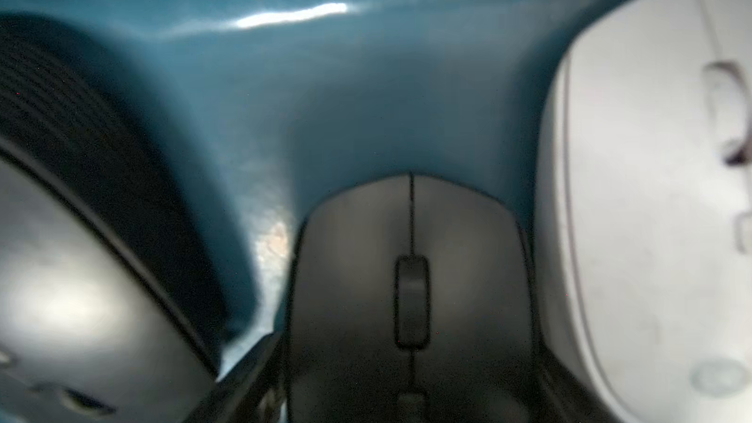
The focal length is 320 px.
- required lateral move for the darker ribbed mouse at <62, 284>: Left.
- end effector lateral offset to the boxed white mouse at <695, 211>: Right 5 centimetres.
